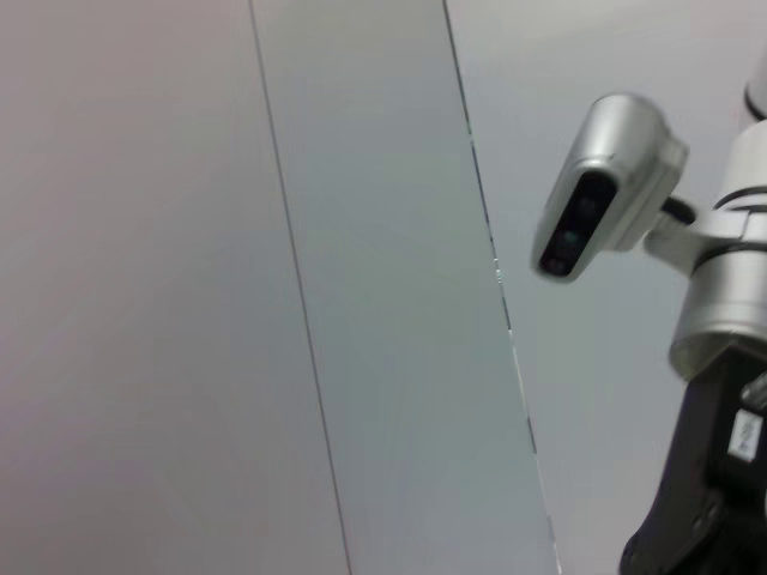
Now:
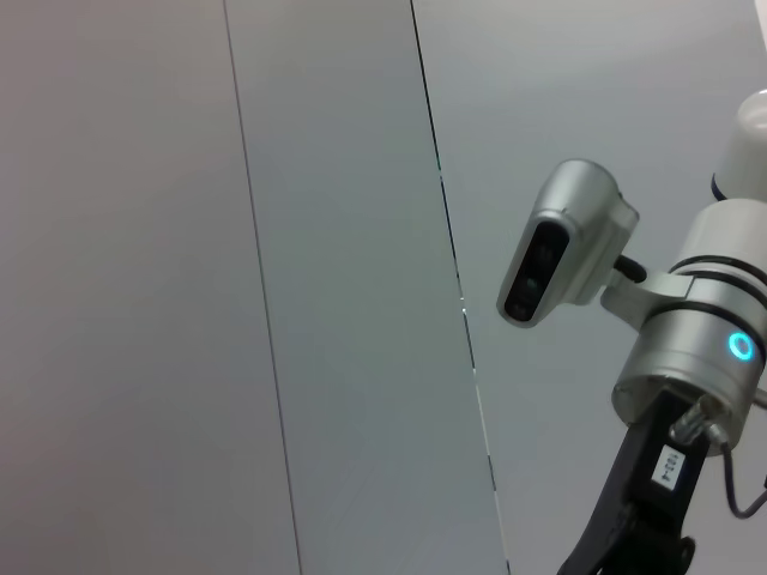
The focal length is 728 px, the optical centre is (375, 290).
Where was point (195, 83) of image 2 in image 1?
[217, 51]
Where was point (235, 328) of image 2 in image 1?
[268, 301]
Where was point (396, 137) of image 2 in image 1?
[422, 99]
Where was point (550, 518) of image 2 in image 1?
[593, 481]
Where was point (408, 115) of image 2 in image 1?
[433, 76]
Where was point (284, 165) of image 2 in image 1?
[310, 133]
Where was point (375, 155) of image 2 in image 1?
[402, 118]
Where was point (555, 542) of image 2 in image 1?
[599, 504]
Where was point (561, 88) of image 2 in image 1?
[593, 38]
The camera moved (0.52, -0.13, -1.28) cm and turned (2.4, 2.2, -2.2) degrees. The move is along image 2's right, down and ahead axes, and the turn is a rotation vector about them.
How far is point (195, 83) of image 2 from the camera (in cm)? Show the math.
Match in image 1: (217, 51)
Lens distortion: small
With the camera's turn undone = (217, 51) rotated by (-2.4, -2.2, 2.2) degrees = (198, 76)
Shift in y = 76 - 83 = -7 px, too small to triangulate
Estimated depth: about 59.9 cm
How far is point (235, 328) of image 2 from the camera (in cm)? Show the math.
Match in image 1: (268, 301)
Lens distortion: small
With the camera's turn undone = (268, 301) rotated by (-2.4, -2.2, 2.2) degrees = (238, 327)
Shift in x = 238 - 235 = 3 px, too small to triangulate
Estimated depth: about 58.7 cm
